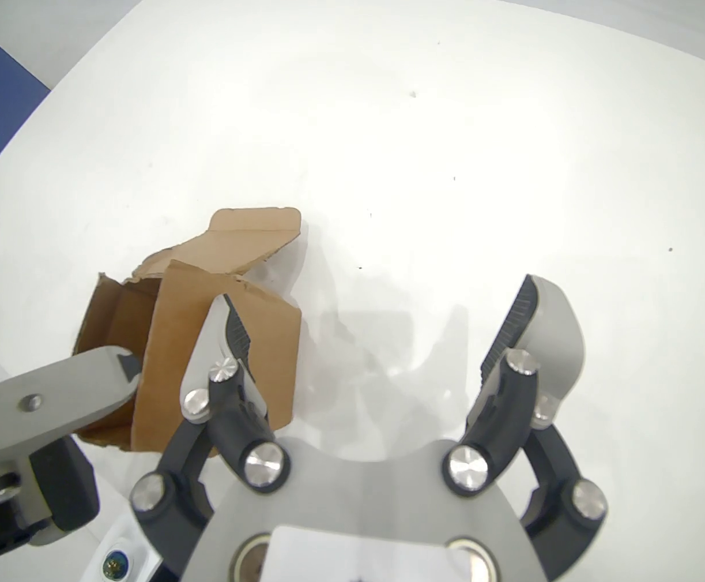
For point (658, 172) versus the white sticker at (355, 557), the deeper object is point (658, 172).
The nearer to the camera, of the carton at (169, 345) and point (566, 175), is the carton at (169, 345).
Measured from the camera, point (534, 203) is 21.3 centimeters away.
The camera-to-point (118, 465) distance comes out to 20.4 centimeters.
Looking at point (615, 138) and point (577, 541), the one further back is point (615, 138).
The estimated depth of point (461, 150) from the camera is 23.6 centimeters.
